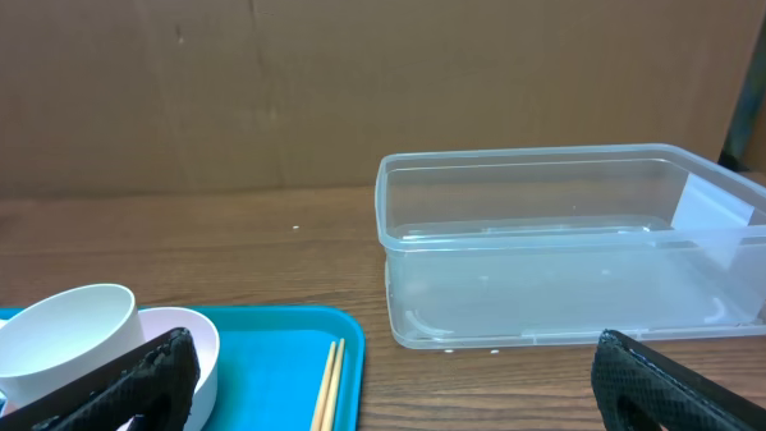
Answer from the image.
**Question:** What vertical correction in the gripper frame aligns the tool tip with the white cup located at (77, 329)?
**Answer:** 10.9 centimeters down

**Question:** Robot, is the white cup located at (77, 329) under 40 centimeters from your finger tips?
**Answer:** yes

